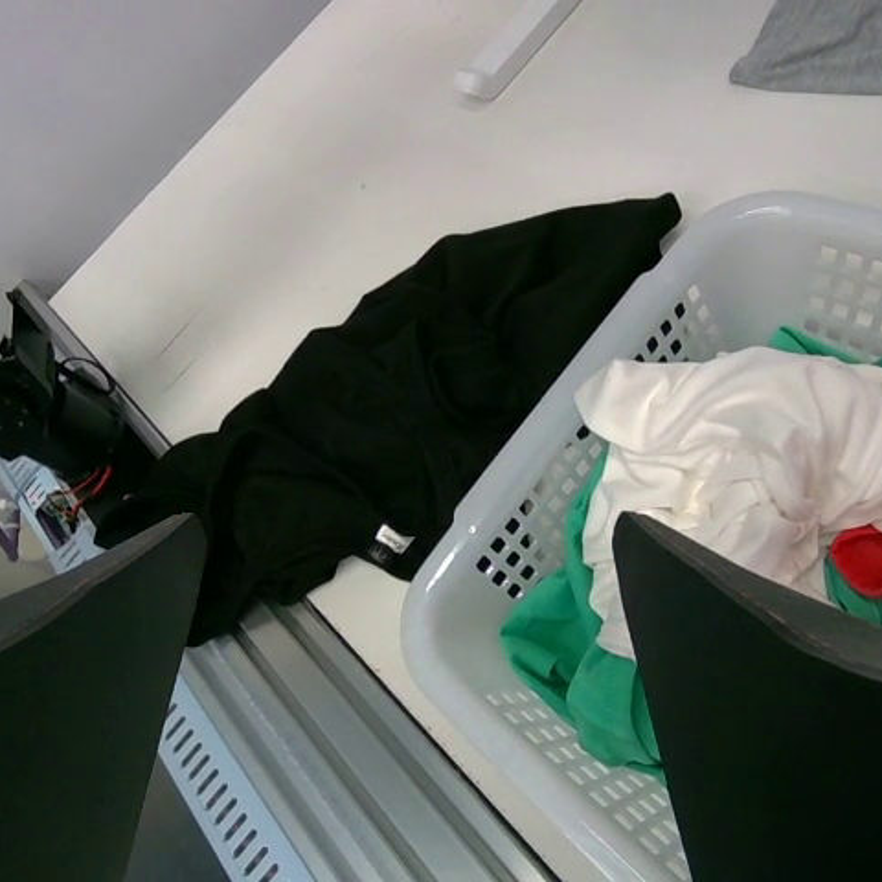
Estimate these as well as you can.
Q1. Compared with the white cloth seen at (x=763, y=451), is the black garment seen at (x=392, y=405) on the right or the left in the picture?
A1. left

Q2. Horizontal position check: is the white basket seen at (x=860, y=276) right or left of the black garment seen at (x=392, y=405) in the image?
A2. right

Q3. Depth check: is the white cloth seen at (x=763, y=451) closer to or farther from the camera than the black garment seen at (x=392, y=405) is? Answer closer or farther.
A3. closer

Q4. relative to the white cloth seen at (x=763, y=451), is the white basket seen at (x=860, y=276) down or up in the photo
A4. up

